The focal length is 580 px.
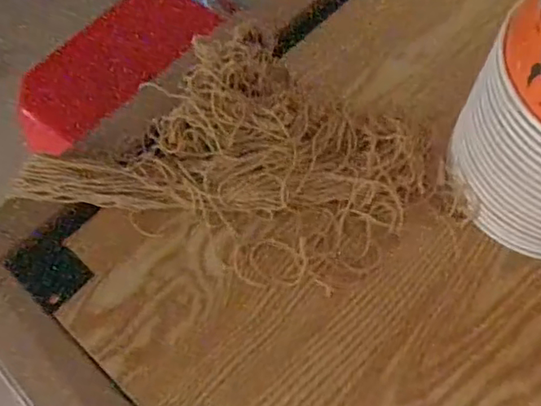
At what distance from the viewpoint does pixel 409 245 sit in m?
0.449

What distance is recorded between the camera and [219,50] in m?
0.501

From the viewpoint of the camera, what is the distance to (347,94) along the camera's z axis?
1.666 ft

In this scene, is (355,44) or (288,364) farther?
(355,44)

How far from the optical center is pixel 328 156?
0.467 m

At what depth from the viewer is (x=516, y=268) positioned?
44.6cm

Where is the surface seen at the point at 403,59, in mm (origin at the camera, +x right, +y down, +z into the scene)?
(123, -132, 531)

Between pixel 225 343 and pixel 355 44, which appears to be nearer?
pixel 225 343

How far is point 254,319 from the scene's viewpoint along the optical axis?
0.429 m

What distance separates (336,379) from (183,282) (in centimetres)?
13.5

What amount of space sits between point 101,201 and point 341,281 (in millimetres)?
200

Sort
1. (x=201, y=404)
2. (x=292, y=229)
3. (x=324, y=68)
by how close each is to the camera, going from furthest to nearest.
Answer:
(x=324, y=68) → (x=292, y=229) → (x=201, y=404)

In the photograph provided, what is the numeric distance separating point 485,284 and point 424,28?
25.4cm

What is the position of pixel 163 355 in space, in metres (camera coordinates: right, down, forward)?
(-0.079, 0.112, 0.423)

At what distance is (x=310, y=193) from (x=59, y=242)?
0.660 feet

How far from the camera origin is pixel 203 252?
17.66 inches

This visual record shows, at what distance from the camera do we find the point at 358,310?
431 mm

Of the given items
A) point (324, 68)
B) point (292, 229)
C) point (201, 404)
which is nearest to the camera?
point (201, 404)

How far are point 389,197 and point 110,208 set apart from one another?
0.728ft

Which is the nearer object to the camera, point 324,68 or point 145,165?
point 145,165

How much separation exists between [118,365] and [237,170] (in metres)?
0.171

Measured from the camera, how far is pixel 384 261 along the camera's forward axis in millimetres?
446

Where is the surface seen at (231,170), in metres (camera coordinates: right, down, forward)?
(-0.031, -0.026, 0.460)
